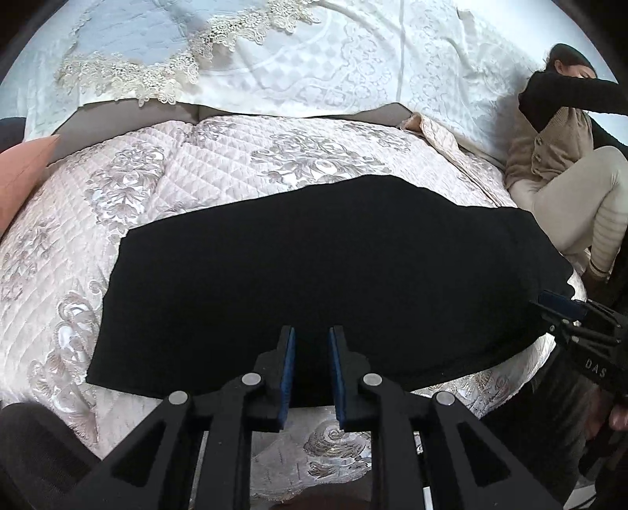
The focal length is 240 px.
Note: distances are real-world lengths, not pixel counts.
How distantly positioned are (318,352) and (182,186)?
263 millimetres

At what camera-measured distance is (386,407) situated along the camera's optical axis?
0.208 ft

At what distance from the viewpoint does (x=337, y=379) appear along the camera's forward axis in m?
0.084

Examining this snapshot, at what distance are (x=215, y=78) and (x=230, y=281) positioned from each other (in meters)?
0.500

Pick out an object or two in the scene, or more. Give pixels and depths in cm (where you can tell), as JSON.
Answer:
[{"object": "quilted pale-pink bedspread", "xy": [235, 164], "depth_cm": 29.9}, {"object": "white lace-trimmed cloth", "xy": [333, 67]}, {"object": "seated person", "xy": [557, 156]}]

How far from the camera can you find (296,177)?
0.282 metres

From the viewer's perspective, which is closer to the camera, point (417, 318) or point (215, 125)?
point (417, 318)

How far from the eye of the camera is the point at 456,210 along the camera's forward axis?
25.3 cm

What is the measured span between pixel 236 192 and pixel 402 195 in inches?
7.33

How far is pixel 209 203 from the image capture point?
23.9cm

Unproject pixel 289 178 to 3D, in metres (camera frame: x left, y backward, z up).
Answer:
(0.026, -0.281, 0.113)

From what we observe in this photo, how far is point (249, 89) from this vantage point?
40.5 centimetres

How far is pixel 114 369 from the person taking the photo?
0.123m

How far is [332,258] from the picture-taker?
0.618 ft

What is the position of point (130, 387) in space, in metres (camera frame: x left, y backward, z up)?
(0.125, -0.118, -0.081)

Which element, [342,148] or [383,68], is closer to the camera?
[342,148]

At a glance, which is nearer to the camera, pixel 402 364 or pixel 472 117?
pixel 402 364

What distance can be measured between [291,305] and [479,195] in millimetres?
404
